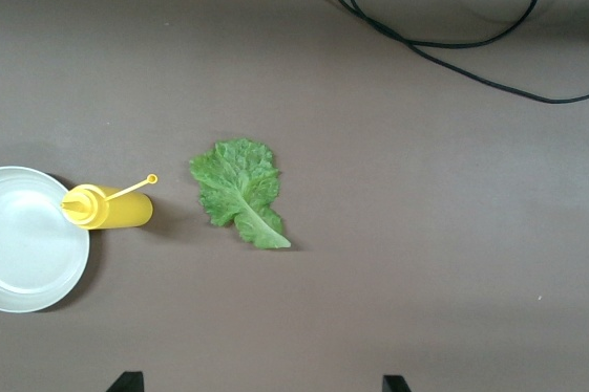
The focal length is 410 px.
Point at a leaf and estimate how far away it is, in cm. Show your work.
Position in the image: (235, 172)
Opposite edges: (229, 141), (245, 240)
Size in pixels = sqrt((245 - 229)**2 + (240 - 141)**2) = 100 px
True size ~ 13.6 cm
Distance from the camera = focal length * true size / size in pixels = 410 * 13.6 / 100 = 55.8 cm
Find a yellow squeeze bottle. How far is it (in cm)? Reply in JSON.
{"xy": [96, 208], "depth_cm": 41.5}
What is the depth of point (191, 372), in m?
0.574
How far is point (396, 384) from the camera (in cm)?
13.7
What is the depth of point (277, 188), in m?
0.560
